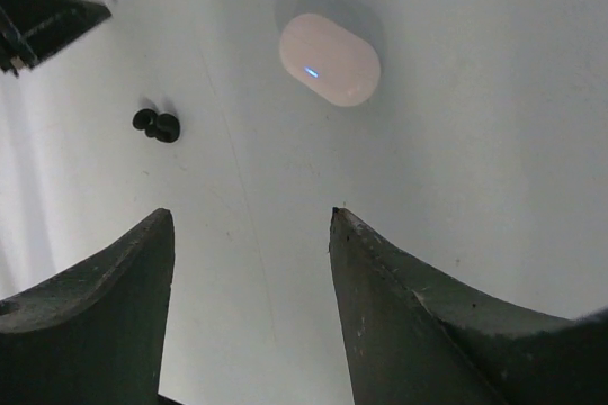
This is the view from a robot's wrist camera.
How far in the gripper's pointing direction does the black earbud @ (159,125) lie beyond the fingertips? A rough figure will do. Write numbers in words.
Nineteen centimetres

Which way, and how far, should the hand shift sideways to be centered on the black earbud @ (159,125)? A rough figure will do. Write numbers in words.
Left eight centimetres

